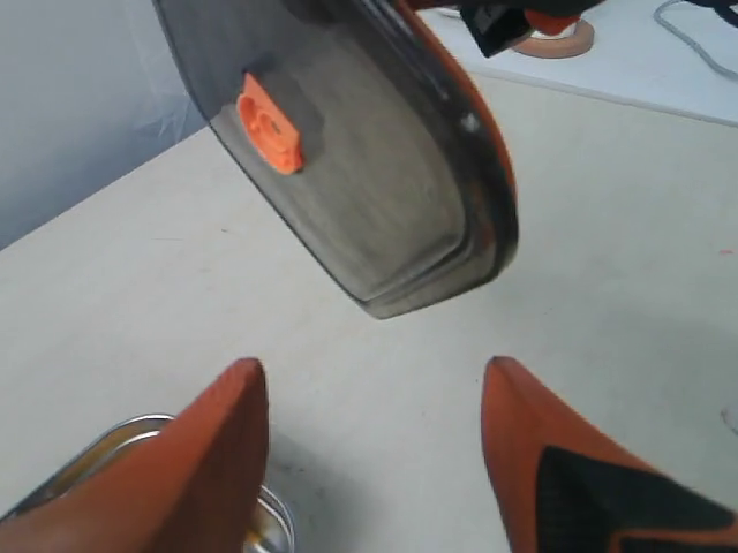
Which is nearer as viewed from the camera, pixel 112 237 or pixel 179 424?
pixel 179 424

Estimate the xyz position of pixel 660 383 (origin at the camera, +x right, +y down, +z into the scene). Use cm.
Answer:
(22.2, 10.1, 43.6)

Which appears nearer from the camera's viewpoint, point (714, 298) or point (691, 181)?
point (714, 298)

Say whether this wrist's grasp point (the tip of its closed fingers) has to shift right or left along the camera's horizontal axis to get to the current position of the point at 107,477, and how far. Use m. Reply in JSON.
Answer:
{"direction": "left", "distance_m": 0.035}

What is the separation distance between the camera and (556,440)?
0.273ft

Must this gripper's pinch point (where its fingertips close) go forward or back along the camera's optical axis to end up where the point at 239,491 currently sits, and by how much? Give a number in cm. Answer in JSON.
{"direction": "back", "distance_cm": 2.2}

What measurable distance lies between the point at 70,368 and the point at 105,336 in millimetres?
37

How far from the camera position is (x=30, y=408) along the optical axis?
449 mm

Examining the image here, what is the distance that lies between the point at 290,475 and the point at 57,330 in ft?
0.869

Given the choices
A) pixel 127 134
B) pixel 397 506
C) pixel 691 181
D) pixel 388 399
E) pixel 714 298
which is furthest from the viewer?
pixel 127 134

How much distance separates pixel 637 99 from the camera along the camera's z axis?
29.54 inches

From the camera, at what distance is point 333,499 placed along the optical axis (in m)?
0.381

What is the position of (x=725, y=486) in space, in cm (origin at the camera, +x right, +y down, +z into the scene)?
(23.4, 15.5, 37.4)

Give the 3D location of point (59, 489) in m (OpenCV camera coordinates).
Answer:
(-0.185, 0.143, 0.343)

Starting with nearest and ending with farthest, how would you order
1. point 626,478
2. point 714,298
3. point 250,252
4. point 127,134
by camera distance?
point 626,478 < point 714,298 < point 250,252 < point 127,134

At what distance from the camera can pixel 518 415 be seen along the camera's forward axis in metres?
0.095

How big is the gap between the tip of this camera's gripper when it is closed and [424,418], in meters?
0.321

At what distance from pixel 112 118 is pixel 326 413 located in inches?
19.13

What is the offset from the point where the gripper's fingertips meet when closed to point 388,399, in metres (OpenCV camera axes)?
(0.014, 0.083, 0.318)

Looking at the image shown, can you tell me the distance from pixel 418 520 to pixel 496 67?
67.1cm

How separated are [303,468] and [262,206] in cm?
31.8

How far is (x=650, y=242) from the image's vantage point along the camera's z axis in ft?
1.820

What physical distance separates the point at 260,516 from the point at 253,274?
0.829 ft

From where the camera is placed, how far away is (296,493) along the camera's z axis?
0.386 m

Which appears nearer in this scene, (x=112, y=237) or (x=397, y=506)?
(x=397, y=506)

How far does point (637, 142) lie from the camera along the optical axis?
69.7cm

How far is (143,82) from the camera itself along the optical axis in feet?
2.364
